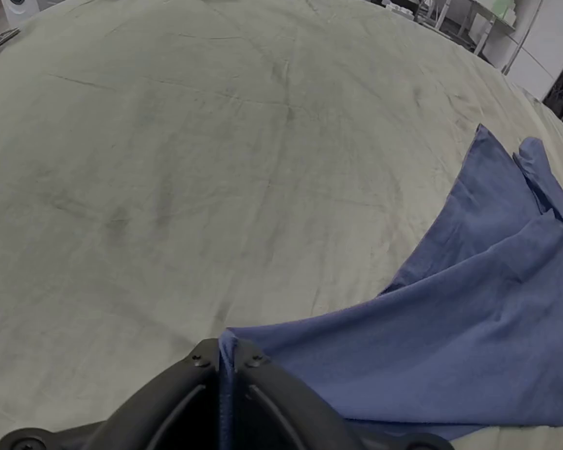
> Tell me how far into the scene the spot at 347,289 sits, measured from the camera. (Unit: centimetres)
16 centimetres.
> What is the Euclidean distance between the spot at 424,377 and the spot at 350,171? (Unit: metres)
0.15 metres.
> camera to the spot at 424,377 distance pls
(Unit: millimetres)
141 millimetres.
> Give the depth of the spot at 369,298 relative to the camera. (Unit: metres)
0.16 metres.
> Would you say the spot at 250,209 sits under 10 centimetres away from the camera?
Nope.
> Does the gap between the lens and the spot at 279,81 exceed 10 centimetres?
Yep.
